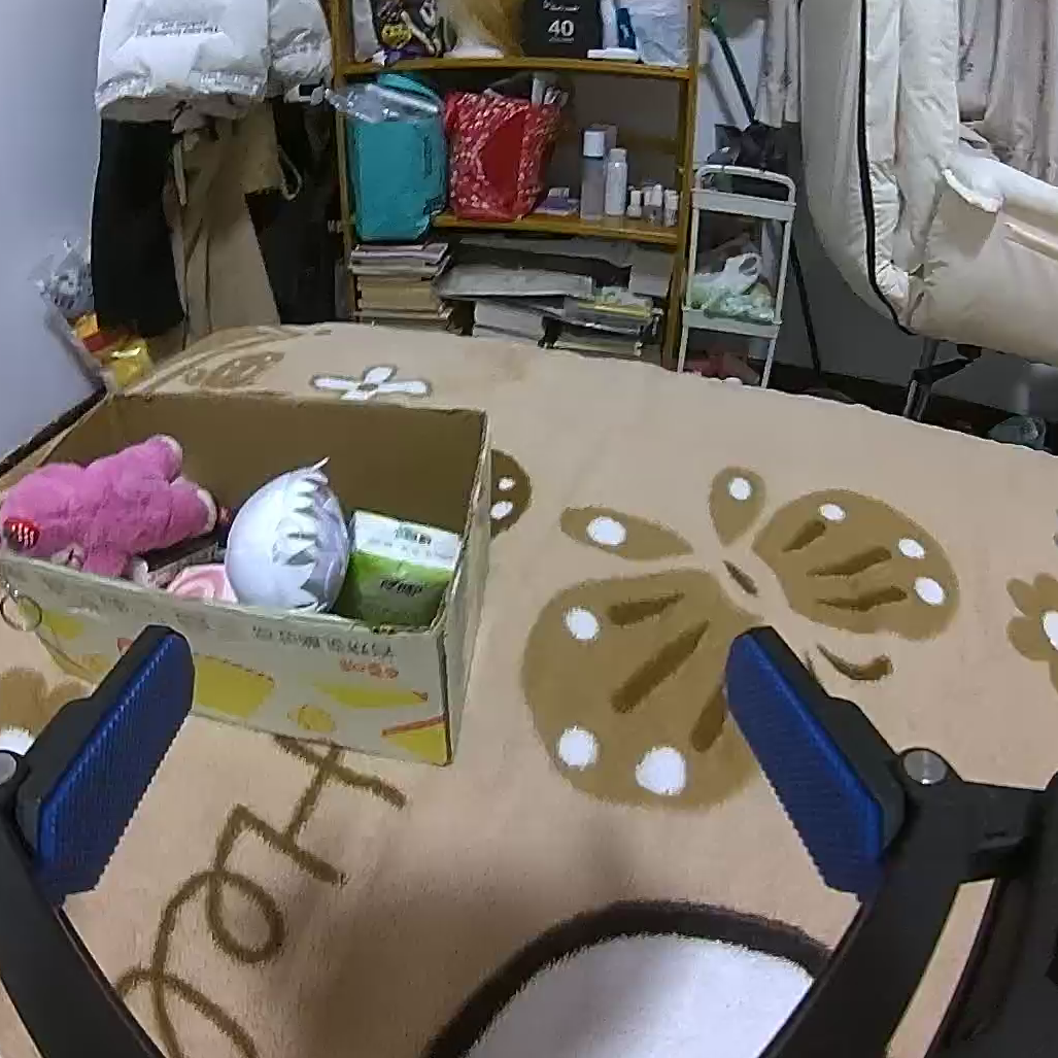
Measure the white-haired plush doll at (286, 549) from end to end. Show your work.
Physical size ~ 5.5 cm
Edge pixels: (282, 611), (292, 471)
Apparent size = sqrt((292 - 282)**2 + (611 - 471)**2) = 140 px
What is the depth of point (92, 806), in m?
0.065
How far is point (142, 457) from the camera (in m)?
0.304
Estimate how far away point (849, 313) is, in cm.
128.4
